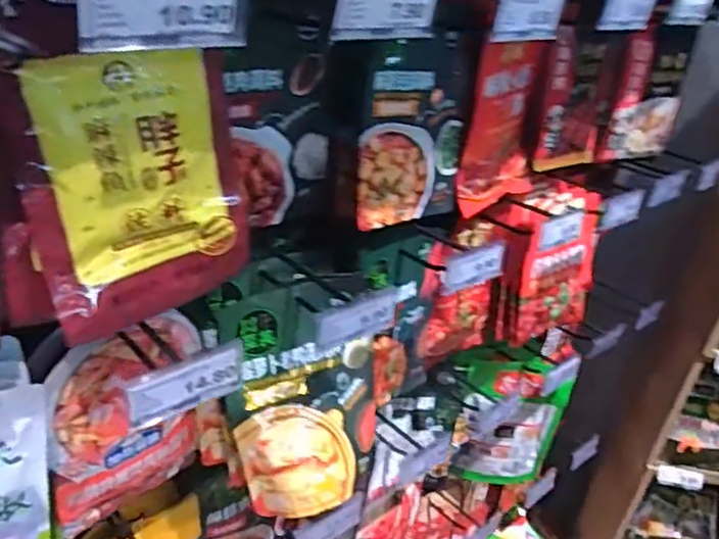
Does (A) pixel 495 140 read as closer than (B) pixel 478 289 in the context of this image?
Yes

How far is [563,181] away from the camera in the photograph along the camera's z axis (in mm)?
1089

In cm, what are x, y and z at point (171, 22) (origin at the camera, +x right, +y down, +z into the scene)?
(-11.0, -14.4, 36.8)

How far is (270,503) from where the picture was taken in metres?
0.698

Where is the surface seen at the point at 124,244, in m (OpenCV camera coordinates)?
(-0.179, -0.019, 0.482)

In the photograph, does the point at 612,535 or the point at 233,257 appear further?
the point at 612,535

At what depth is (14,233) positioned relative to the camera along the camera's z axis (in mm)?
445

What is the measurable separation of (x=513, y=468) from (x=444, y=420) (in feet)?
0.706

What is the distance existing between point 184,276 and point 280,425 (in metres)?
0.239

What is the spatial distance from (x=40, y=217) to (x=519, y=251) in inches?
28.47

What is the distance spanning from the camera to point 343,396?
0.724 meters

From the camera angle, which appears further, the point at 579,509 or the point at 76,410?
the point at 579,509

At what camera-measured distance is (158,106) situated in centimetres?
46.4

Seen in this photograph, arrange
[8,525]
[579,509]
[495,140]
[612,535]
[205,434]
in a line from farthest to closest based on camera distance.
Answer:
[579,509] > [612,535] > [495,140] > [205,434] > [8,525]

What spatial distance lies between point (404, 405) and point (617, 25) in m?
0.667

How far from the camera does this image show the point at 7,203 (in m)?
0.424

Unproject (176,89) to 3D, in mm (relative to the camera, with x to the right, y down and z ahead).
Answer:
(-136, -134, 470)

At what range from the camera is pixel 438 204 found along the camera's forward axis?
79.5cm

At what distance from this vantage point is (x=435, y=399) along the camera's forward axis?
110.9cm

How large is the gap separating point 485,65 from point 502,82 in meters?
0.059

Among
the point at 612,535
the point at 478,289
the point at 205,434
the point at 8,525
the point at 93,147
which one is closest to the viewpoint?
the point at 93,147

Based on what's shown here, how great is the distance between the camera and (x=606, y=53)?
0.988 metres

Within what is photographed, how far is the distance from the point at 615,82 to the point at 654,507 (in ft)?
3.383
